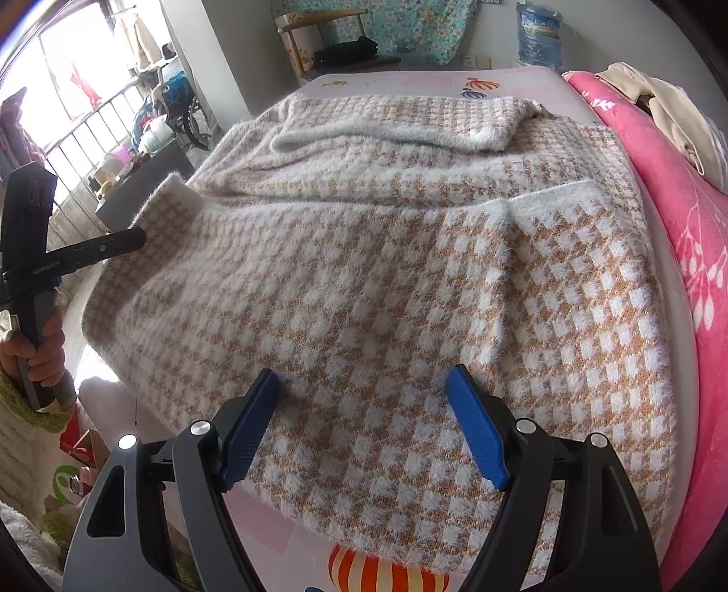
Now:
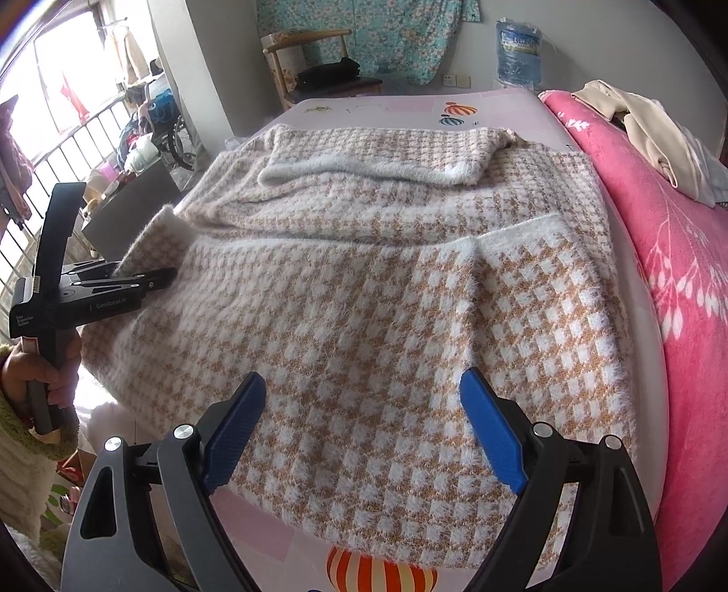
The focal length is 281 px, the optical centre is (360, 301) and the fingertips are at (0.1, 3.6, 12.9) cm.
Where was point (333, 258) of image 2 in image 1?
[348, 220]
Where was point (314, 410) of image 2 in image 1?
[322, 388]
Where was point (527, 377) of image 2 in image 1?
[562, 359]
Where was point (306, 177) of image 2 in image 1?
[321, 141]
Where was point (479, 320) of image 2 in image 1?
[511, 292]
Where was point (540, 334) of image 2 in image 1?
[577, 310]
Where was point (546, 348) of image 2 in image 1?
[584, 327]
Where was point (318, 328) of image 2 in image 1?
[329, 295]
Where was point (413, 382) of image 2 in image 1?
[436, 360]
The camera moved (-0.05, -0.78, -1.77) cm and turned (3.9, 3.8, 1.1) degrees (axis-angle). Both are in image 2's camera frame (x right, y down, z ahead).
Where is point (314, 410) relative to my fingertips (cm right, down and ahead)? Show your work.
Same point in image 1: (322, 388)
Lens distortion: too large to triangulate
Depth by eye ≈ 12.7 cm
Right of the camera ≈ -2.3 cm
Down from the camera ≈ 5.2 cm
Offset = (right, down, depth) - fingertips = (-2.3, 5.2, 12.7) - (0.1, 3.6, 12.9) = (-2.4, 1.6, -0.2) cm
Between the fingers? maybe
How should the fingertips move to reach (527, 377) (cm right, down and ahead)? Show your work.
Same point in image 1: (562, 359)
Lens distortion: too large to triangulate
Depth by eye ≈ 12.4 cm
Right of the camera ≈ 8.7 cm
Down from the camera ≈ 3.9 cm
Offset = (right, down, depth) - fingertips = (8.7, 3.9, 12.4) - (0.1, 3.6, 12.9) = (8.6, 0.3, -0.5) cm
Between the fingers? no
